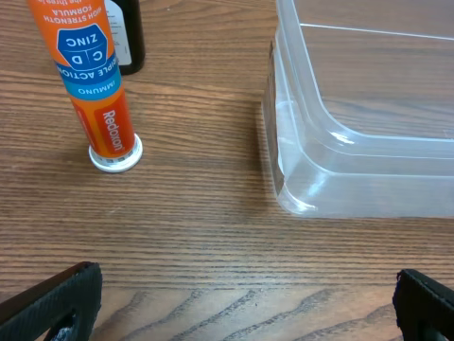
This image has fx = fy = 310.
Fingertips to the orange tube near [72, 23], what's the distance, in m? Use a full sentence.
From the end effector fingertips to the orange tube near [72, 23] it is 0.115 meters.
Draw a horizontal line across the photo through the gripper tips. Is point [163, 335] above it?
No.
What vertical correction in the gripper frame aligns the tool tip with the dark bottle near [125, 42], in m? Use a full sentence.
The TCP, moving up or down in the end effector's frame to center on the dark bottle near [125, 42], needs to go 0.059 meters up.
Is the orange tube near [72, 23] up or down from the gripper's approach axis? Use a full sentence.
In the tool frame, the vertical direction toward the orange tube near [72, 23] is up.
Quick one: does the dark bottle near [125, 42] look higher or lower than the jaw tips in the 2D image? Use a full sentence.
In the 2D image, the dark bottle near [125, 42] appears higher than the jaw tips.
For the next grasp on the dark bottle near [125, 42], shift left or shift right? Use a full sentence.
The side of the gripper that the dark bottle near [125, 42] is on is the left.
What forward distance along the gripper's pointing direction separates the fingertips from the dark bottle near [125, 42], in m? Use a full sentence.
Along where the gripper points, the separation between its tips and the dark bottle near [125, 42] is 0.172 meters.
